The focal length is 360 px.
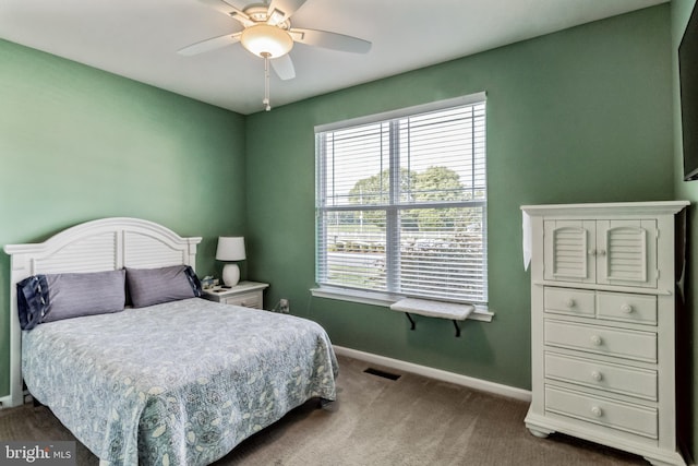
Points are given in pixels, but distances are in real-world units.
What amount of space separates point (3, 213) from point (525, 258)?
12.4ft

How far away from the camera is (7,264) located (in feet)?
8.52

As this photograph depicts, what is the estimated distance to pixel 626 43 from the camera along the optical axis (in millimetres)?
2281

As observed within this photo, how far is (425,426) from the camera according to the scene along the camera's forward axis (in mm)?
2316

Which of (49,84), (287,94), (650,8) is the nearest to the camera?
(650,8)

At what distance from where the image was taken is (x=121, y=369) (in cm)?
173

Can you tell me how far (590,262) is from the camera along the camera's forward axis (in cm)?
205

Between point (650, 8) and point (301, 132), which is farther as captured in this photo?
point (301, 132)

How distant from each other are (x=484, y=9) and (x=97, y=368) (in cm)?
301

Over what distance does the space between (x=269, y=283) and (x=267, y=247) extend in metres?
0.42

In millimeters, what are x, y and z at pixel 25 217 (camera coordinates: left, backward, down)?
(2456, -2697, -116)

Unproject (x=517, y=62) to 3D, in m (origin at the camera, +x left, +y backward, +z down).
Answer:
(-1.25, -2.64, -1.27)

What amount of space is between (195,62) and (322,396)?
2.82 metres

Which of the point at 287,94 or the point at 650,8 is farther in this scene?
the point at 287,94

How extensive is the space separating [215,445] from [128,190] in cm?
252

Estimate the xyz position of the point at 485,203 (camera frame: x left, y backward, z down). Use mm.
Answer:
(-1081, -2805, -233)

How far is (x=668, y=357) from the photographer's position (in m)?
1.86

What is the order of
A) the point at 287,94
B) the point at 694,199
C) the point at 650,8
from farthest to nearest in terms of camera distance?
the point at 287,94
the point at 650,8
the point at 694,199

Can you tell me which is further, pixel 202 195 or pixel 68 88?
pixel 202 195

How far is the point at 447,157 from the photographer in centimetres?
297

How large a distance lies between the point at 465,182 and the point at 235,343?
2095 millimetres

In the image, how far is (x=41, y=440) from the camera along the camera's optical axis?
2139mm

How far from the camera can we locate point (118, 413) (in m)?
1.59
